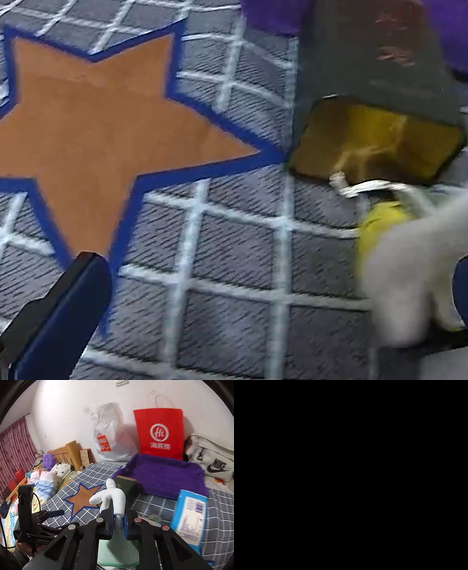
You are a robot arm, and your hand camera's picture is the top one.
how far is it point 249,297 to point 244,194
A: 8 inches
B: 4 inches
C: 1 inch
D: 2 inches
D

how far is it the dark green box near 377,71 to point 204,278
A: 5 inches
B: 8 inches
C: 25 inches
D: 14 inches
A

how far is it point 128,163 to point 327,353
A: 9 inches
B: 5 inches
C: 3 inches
B

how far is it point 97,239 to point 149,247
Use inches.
1 inch.

